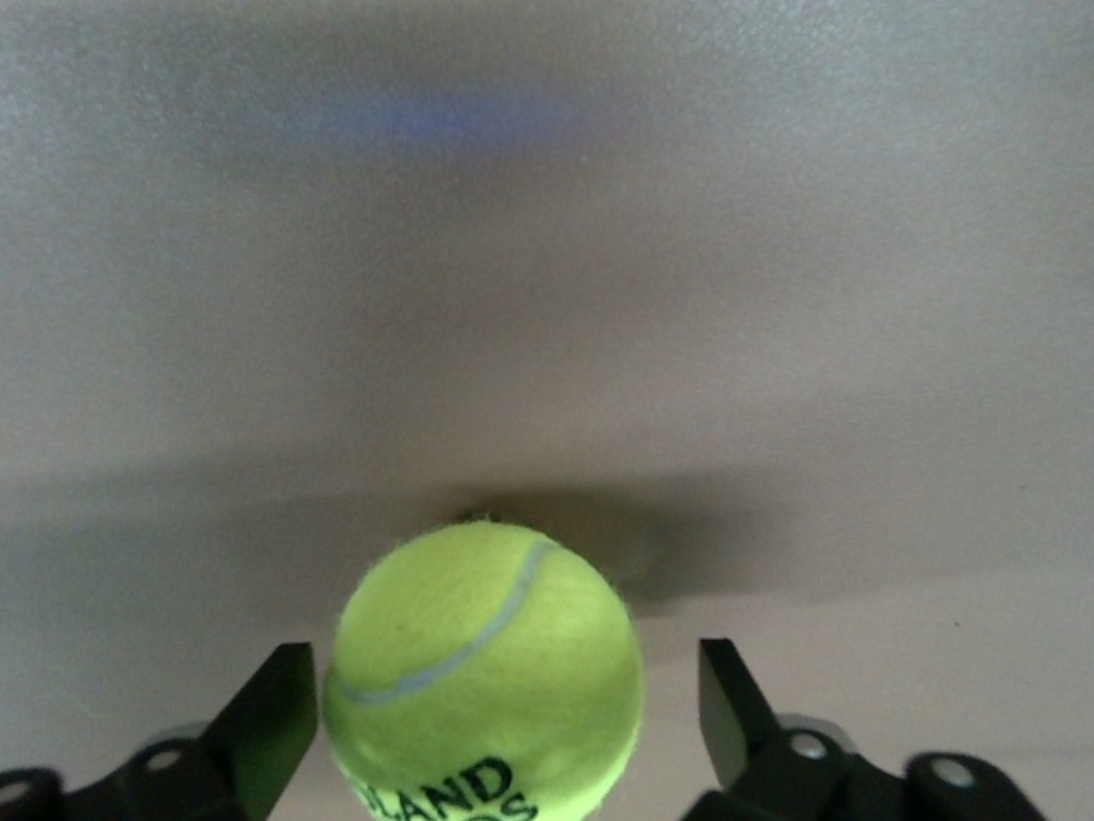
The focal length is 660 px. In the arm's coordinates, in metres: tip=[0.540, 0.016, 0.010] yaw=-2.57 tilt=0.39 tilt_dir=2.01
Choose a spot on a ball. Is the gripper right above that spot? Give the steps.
Ball: pixel (484, 685)
Where the gripper would land: (513, 608)
Error right in the image ≈ 0.001 m
Error up in the image ≈ 0.033 m (as if seen from straight overhead; perspective puts the point's pixel below the landing spot)
Image right, in the arm's axes = (cos(yaw), sin(yaw)) = (cos(-2.57), sin(-2.57)) = (-0.841, -0.541)
Image up, in the arm's axes = (-sin(yaw), cos(yaw)) = (0.541, -0.841)
Move = error right · image right + error up · image up = 0.001 · (-0.841, -0.541) + 0.033 · (0.541, -0.841) = (0.017, -0.028) m
New position = tip + move = (0.540, 0.016) + (0.017, -0.028) = (0.557, -0.012) m
Distance to move = √(0.017² + (-0.028)²) = 0.033 m
Lined up (within 0.02 m)? 0.033 ≥ 0.02, so no
